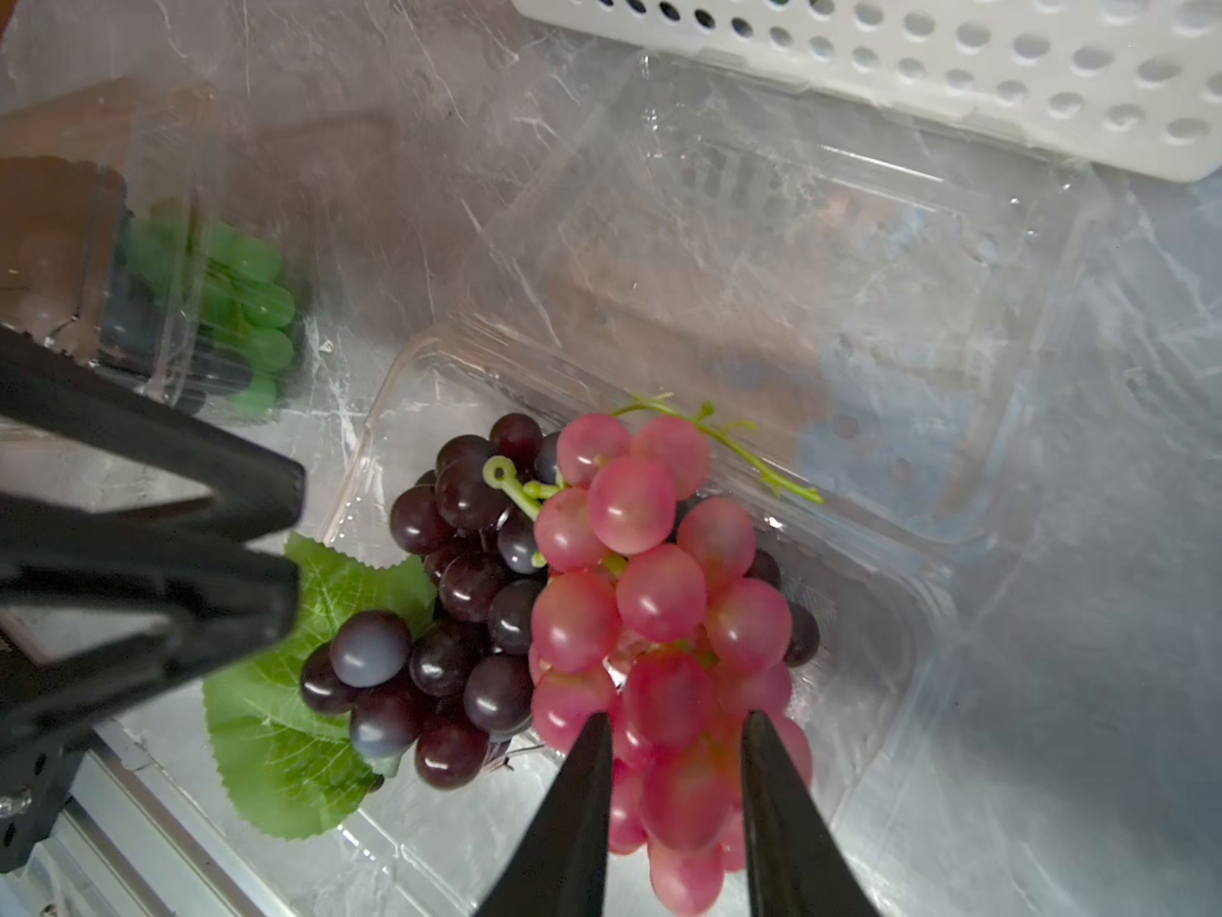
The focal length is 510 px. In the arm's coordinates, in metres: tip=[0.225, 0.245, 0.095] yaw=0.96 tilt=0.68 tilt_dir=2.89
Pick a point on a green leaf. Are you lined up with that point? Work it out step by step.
Green leaf: at (292, 769)
Where the gripper would land if it went straight down: (695, 719)
Error right in the picture ≈ -0.117 m
Error up in the picture ≈ -0.025 m
Picture right, in the arm's axes = (cos(yaw), sin(yaw)) = (cos(0.96), sin(0.96)) = (0.574, 0.819)
Picture up, in the arm's axes = (-sin(yaw), cos(yaw)) = (-0.819, 0.574)
Move = error right × picture right + error up × picture up = -0.117 × (0.574, 0.819) + (-0.025) × (-0.819, 0.574) = (-0.047, -0.110) m
Goal = tip + move = (0.225, 0.245) + (-0.047, -0.110) = (0.178, 0.135) m
Distance to move = √((-0.047)² + (-0.110)²) = 0.120 m
Lined up (within 0.02 m)? 0.120 ≥ 0.02, so no
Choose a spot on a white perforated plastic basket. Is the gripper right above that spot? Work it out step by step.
White perforated plastic basket: at (1147, 87)
Where the gripper would land if it went straight down: (695, 719)
Error right in the picture ≈ 0.115 m
Error up in the picture ≈ 0.145 m
Picture right, in the arm's axes = (cos(yaw), sin(yaw)) = (cos(0.96), sin(0.96)) = (0.574, 0.819)
Picture up, in the arm's axes = (-sin(yaw), cos(yaw)) = (-0.819, 0.574)
Move = error right × picture right + error up × picture up = 0.115 × (0.574, 0.819) + 0.145 × (-0.819, 0.574) = (-0.053, 0.177) m
Goal = tip + move = (0.225, 0.245) + (-0.053, 0.177) = (0.172, 0.422) m
Distance to move = √((-0.053)² + 0.177²) = 0.185 m
Lined up (within 0.02 m)? 0.185 ≥ 0.02, so no
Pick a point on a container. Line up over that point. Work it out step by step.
Container: at (811, 265)
Where the gripper would land if it went straight down: (695, 719)
Error right in the picture ≈ 0.027 m
Error up in the picture ≈ 0.127 m
Picture right, in the arm's axes = (cos(yaw), sin(yaw)) = (cos(0.96), sin(0.96)) = (0.574, 0.819)
Picture up, in the arm's axes = (-sin(yaw), cos(yaw)) = (-0.819, 0.574)
Move = error right × picture right + error up × picture up = 0.027 × (0.574, 0.819) + 0.127 × (-0.819, 0.574) = (-0.089, 0.095) m
Goal = tip + move = (0.225, 0.245) + (-0.089, 0.095) = (0.136, 0.340) m
Distance to move = √((-0.089)² + 0.095²) = 0.130 m
Lined up before moving (within 0.02 m)? 0.130 ≥ 0.02, so no
